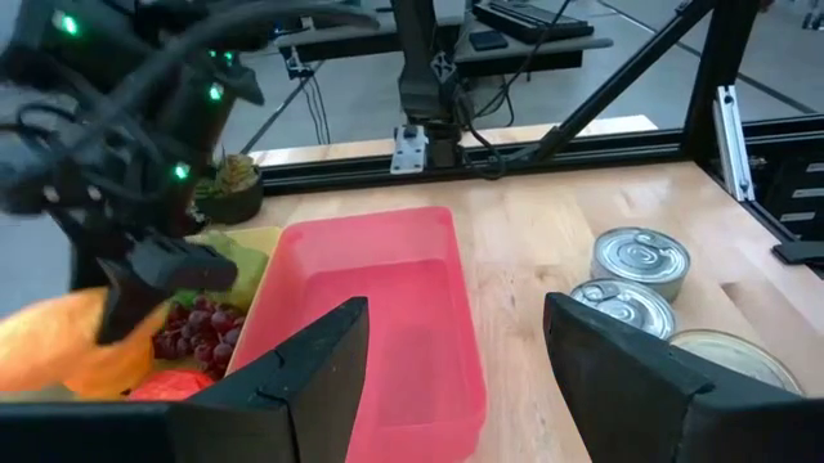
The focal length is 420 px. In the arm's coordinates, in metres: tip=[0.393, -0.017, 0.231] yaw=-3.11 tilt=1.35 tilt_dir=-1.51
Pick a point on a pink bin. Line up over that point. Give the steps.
Pink bin: at (381, 256)
Spot straight below the gripper: below the image
Error right in the image: about -0.071 m
Error up in the image: about 0.303 m
Image right, in the arm's axes = (cos(yaw), sin(yaw)) = (cos(-3.11), sin(-3.11)) = (-1.000, -0.032)
Image up, in the arm's axes = (-sin(yaw), cos(yaw)) = (0.032, -1.000)
Move = error right * image right + error up * image up = -0.071 * (-1.000, -0.032) + 0.303 * (0.032, -1.000) = (0.081, -0.301) m
New position = tip + move = (0.393, -0.017) + (0.081, -0.301) = (0.474, -0.318) m
Distance to move = sqrt(0.081^2 + (-0.301)^2) = 0.312 m
Already lined up (within 0.02 m)? 0.312 >= 0.02, so no
